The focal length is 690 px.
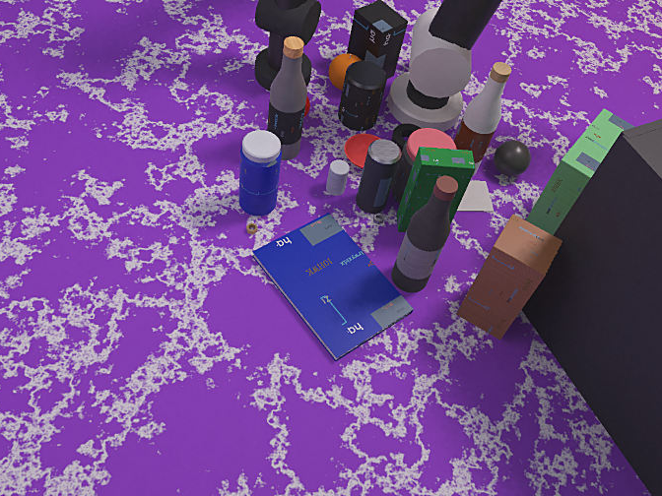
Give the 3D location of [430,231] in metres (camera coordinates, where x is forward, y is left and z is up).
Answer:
(0.973, -0.140, 0.023)

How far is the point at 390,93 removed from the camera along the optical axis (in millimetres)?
1313

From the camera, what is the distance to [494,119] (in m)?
1.139

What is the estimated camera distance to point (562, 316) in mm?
1011

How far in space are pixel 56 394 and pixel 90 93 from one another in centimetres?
57.4

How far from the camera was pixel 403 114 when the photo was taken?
1.291 m

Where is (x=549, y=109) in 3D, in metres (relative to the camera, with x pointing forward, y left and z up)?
(1.395, -0.445, 0.282)

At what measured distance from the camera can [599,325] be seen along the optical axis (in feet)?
3.097

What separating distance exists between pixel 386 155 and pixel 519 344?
36.0 centimetres

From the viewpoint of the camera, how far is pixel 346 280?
107.6 centimetres

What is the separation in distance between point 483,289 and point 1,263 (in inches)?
27.79

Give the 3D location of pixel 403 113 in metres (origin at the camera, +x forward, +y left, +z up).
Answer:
(1.290, -0.136, 0.252)

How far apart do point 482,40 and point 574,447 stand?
0.902 m

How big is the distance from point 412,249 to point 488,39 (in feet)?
2.321

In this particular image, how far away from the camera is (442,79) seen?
3.976 ft

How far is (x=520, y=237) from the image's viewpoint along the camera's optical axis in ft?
3.101

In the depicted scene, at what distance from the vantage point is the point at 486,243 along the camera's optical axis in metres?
1.172

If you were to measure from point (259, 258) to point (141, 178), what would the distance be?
0.253 m
